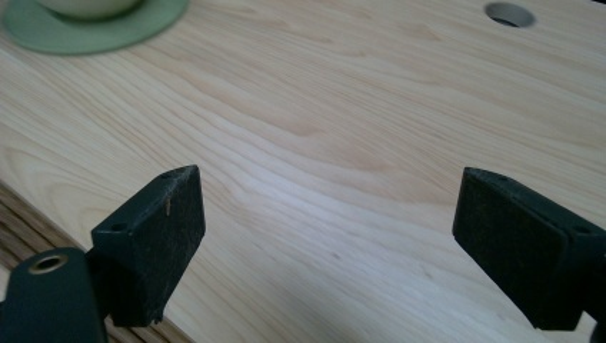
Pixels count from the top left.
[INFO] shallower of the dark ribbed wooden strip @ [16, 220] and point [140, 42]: dark ribbed wooden strip @ [16, 220]
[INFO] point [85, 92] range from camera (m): 0.227
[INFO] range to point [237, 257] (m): 0.160
